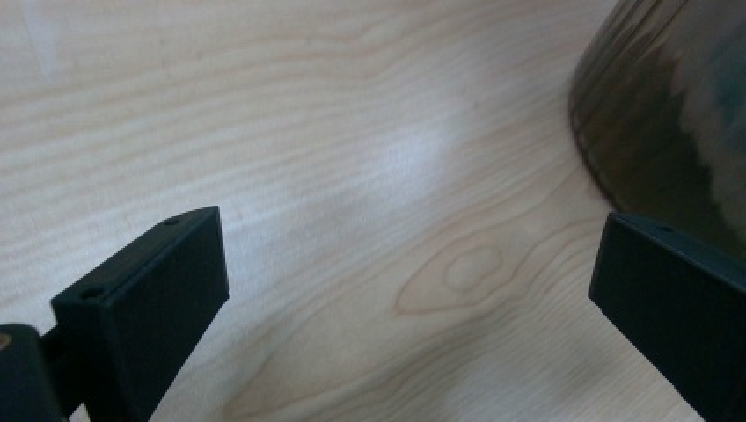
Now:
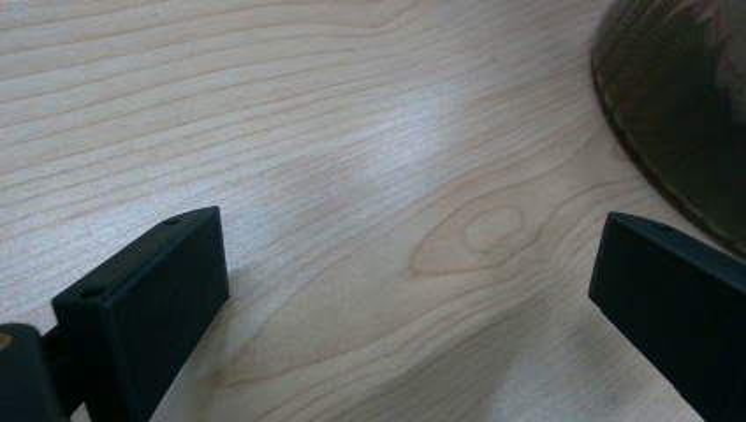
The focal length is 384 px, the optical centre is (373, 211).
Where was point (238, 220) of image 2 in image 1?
[242, 268]
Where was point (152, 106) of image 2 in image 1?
[165, 162]
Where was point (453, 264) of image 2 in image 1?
[435, 303]
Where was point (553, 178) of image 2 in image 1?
[530, 218]
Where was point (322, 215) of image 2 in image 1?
[317, 260]
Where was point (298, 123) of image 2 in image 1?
[296, 174]
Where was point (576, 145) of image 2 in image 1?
[552, 185]
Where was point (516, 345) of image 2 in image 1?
[492, 377]
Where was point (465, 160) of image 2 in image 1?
[448, 204]
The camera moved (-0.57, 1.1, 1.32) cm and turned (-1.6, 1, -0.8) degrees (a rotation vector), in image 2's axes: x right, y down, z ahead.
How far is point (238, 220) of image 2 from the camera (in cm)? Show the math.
Match in image 1: (242, 268)
Lens distortion: small
With the camera's turn undone = (242, 268) rotated by (1.6, -1, 0.8) degrees = (234, 256)
Disparity in y = 256 − 220 = 36 px
Pixels from centre = 256 − 211 = 45 px
Depth = (focal length × move down − pixels from centre × move ahead) / disparity = (384 × 1.1 − 45 × 1.32) / 36 = (422.4 − 59.4) / 36 = 363 / 36 = 10.1 cm
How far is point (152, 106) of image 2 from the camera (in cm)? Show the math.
Match in image 1: (165, 162)
Lens distortion: small
With the camera's turn undone = (165, 162) rotated by (1.6, -1, 0.8) degrees = (156, 148)
Disparity in y = 148 − 106 = 42 px
Pixels from centre = 148 − 211 = -63 px
Depth = (focal length × move down − pixels from centre × move ahead) / disparity = (384 × 1.1 − (-63) × 1.32) / 42 = (422.4 − (-83.16)) / 42 = 505.56 / 42 = 12.0 cm
